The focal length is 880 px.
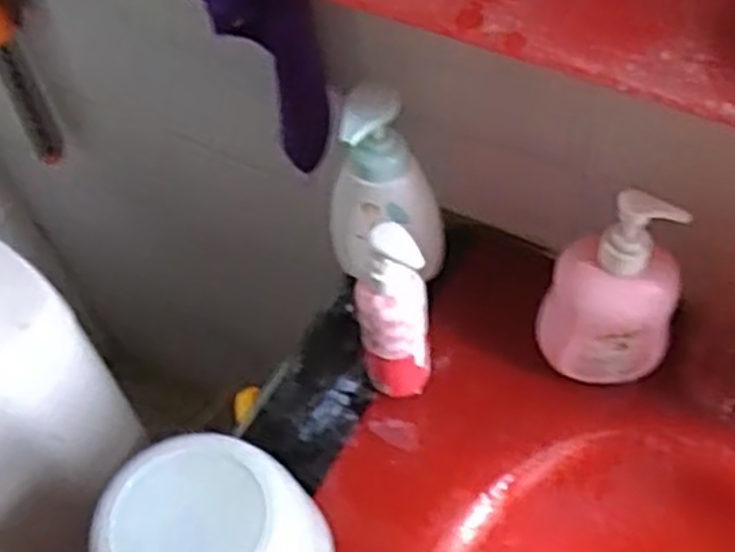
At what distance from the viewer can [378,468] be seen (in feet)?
2.10

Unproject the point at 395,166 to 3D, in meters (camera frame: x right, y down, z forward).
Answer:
(0.020, -0.078, 0.628)

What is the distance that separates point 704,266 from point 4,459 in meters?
0.59

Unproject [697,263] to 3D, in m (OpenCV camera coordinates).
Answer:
(0.234, -0.009, 0.618)

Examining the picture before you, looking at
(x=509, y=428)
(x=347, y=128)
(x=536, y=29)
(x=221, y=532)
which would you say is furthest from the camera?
(x=509, y=428)

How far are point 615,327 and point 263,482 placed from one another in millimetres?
261

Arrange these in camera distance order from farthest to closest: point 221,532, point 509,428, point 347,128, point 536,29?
point 509,428, point 347,128, point 221,532, point 536,29

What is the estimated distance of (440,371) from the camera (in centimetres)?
68.6

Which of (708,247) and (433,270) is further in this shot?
(433,270)

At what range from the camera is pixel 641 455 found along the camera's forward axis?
0.66 m

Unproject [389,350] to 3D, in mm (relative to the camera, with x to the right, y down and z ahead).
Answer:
(15, 51, 611)

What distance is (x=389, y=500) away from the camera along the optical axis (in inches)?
24.81

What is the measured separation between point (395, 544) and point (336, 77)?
36.0 centimetres

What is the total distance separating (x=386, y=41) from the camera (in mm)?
668

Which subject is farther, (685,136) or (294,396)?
(294,396)

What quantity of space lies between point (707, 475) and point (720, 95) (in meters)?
0.33

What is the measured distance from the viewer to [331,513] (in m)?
0.63

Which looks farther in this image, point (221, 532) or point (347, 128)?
point (347, 128)

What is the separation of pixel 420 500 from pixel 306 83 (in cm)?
33.3

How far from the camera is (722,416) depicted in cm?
64.6

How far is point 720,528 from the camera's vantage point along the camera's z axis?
2.144 feet

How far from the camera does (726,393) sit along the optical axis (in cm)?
63.2

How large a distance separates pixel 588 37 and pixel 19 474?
2.015ft
